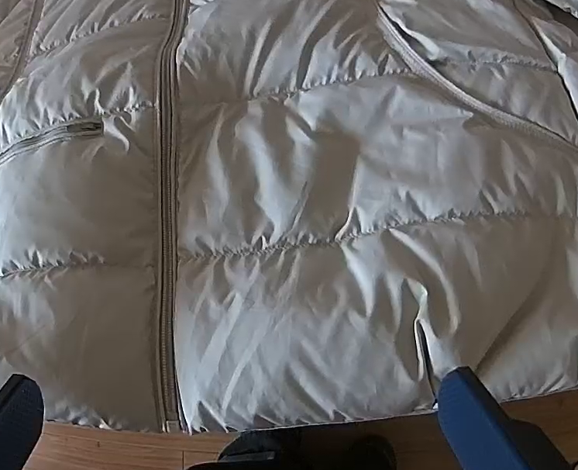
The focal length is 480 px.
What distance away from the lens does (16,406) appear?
0.090 meters

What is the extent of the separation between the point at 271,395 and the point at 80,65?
260mm

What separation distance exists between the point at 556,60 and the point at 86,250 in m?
0.325

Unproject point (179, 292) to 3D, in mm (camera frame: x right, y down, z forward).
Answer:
(-62, 32, 263)

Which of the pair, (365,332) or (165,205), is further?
(165,205)

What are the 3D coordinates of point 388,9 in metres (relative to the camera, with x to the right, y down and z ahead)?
(0.071, -0.154, 0.298)

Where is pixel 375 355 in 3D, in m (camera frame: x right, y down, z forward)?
(0.041, 0.056, 0.216)

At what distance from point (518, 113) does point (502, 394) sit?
0.527 feet

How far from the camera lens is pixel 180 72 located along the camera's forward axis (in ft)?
0.980

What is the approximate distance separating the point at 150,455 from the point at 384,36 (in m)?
0.921

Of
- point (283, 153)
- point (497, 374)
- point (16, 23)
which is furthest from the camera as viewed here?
point (16, 23)

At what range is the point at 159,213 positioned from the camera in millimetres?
286

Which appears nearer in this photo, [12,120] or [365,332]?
[365,332]

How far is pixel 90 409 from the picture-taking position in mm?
235

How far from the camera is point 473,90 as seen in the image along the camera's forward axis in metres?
0.268

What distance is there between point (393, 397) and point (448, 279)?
6.2 centimetres

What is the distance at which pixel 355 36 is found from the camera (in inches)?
11.50

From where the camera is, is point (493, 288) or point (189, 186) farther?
point (189, 186)

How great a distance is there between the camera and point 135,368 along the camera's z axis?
247 millimetres

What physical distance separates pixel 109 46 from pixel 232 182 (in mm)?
152

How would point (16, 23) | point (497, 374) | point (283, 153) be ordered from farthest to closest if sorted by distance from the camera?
point (16, 23), point (283, 153), point (497, 374)

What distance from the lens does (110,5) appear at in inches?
13.87

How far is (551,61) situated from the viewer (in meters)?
0.266
